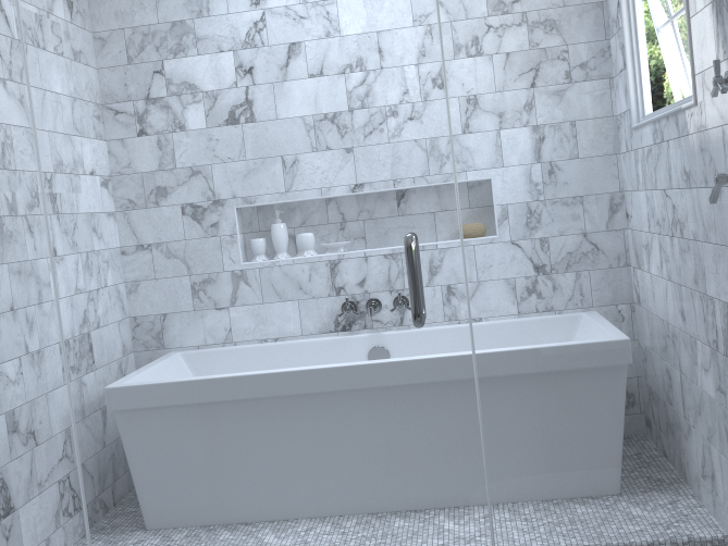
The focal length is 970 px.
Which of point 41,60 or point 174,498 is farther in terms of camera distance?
point 41,60

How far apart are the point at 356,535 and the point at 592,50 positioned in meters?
3.62

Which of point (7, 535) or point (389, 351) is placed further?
point (389, 351)

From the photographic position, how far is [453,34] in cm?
643

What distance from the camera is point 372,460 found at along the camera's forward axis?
4.89m

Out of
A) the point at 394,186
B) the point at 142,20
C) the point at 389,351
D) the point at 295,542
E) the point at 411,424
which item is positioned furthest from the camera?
the point at 142,20

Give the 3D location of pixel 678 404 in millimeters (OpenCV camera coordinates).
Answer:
(1695, 707, 5222)

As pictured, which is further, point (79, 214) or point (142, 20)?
point (142, 20)

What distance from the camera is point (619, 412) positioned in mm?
5076

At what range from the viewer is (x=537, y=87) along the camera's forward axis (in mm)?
6329

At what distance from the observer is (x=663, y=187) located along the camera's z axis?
5500 mm

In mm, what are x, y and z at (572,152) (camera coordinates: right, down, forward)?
(1339, -771, 6206)

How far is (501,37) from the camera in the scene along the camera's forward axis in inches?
253

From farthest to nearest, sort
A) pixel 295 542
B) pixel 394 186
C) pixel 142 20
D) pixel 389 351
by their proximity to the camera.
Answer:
pixel 142 20 > pixel 394 186 > pixel 389 351 > pixel 295 542

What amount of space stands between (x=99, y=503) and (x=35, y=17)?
3.09 metres

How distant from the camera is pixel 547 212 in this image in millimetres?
6075

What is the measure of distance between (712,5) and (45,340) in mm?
4041

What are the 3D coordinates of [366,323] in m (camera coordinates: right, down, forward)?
(0.01, 0.31, 5.83)

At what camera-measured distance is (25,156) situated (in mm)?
5663

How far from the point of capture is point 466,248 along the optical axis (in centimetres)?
597

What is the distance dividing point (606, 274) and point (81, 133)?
3438mm

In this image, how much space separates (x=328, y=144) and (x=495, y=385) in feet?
6.76

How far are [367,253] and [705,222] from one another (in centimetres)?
199
